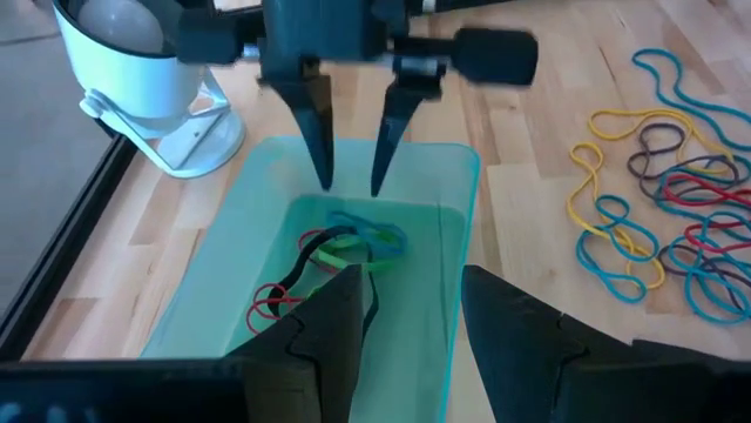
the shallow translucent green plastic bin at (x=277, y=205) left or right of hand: Left
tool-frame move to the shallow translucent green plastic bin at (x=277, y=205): Left: 10.5 cm, then down: 5.6 cm, then forward: 23.7 cm
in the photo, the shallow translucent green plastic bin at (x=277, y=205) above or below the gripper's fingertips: Above
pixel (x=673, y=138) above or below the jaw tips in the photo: Above
